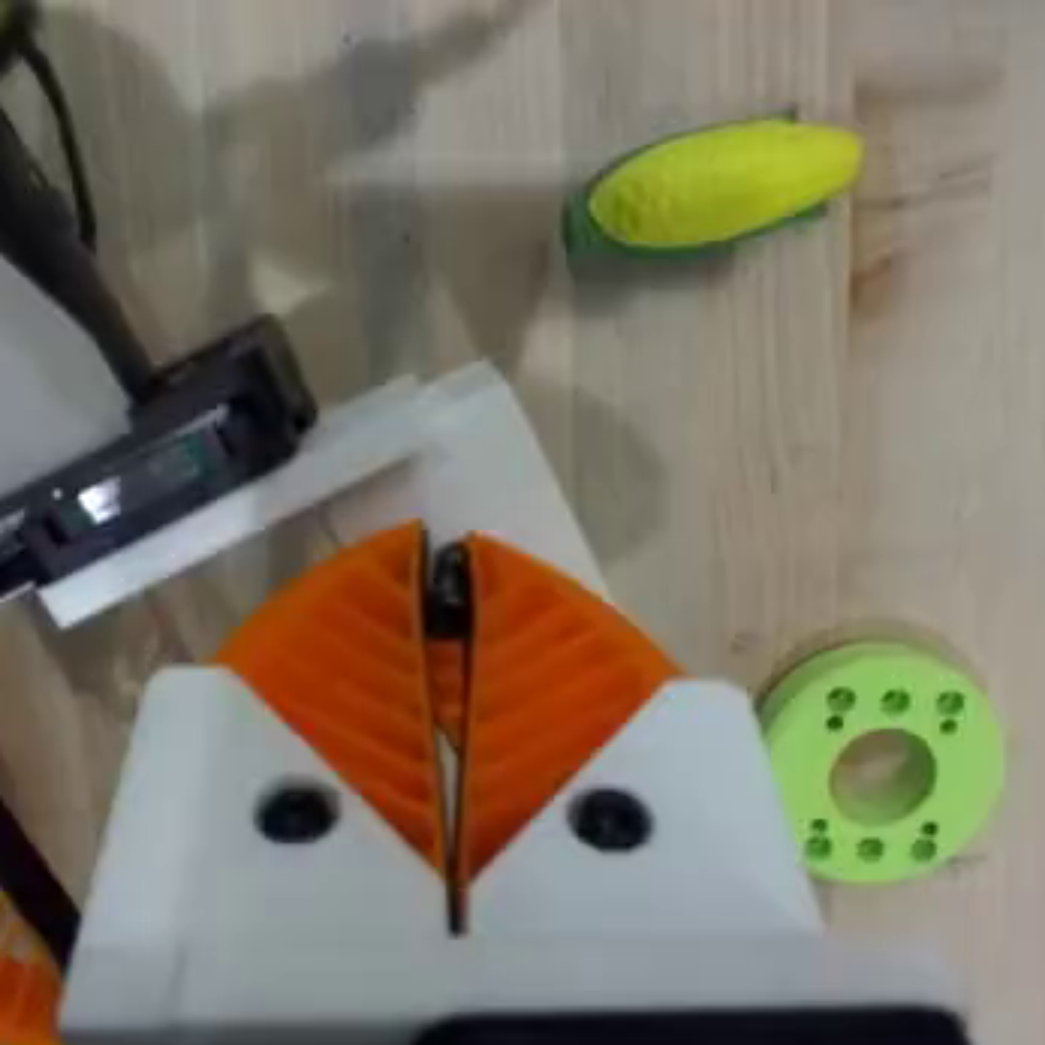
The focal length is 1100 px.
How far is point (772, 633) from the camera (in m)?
0.397
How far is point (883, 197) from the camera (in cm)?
36.0
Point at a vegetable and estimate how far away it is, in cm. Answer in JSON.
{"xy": [718, 182], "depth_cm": 33.5}
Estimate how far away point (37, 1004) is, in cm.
23.2
